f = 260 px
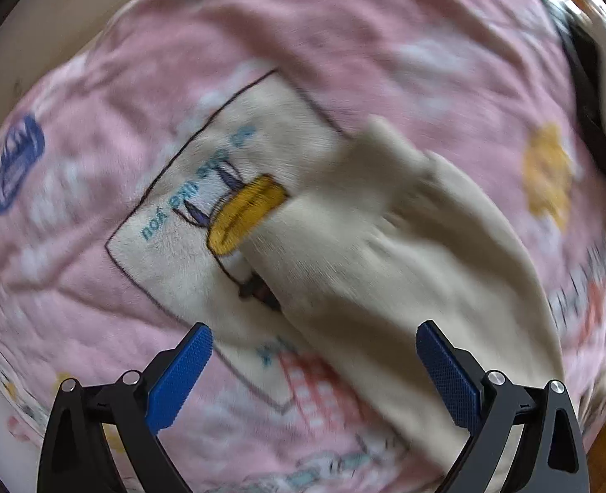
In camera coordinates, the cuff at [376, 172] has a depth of 0.136m.
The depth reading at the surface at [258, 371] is 0.157m.
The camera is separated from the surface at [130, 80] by 0.113m.
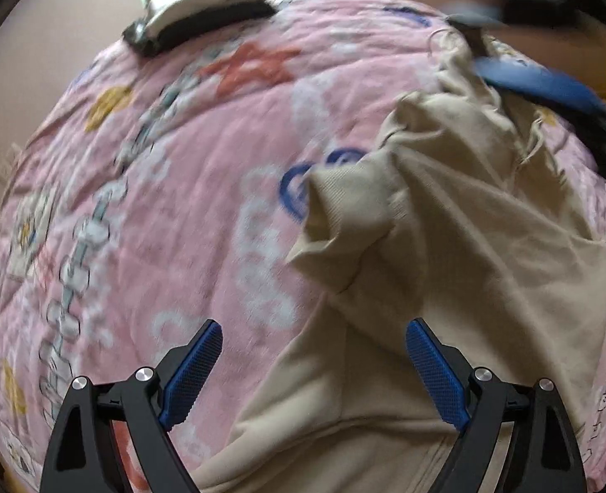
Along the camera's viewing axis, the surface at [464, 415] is 0.053m out.
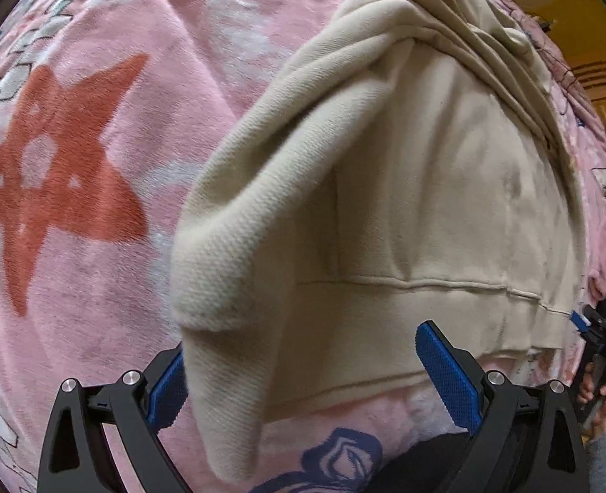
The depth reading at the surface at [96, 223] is 0.099m.
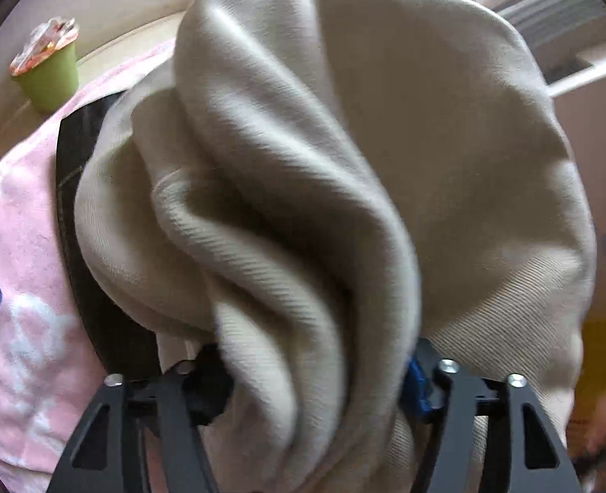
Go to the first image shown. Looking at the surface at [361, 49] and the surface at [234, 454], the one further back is the surface at [234, 454].
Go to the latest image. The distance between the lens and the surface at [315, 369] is 0.068m.
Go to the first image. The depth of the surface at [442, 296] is 0.145m.
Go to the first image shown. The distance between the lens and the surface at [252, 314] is 0.153m.
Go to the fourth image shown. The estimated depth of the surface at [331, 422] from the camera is 0.066m.
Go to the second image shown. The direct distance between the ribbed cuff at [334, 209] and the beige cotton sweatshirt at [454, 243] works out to 0.106m.
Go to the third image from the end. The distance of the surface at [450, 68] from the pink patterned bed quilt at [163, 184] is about 0.439m.
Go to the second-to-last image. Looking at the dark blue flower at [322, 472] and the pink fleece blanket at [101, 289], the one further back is the dark blue flower.
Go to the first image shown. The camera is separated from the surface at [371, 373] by 0.153m.
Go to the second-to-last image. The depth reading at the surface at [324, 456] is 0.133m.
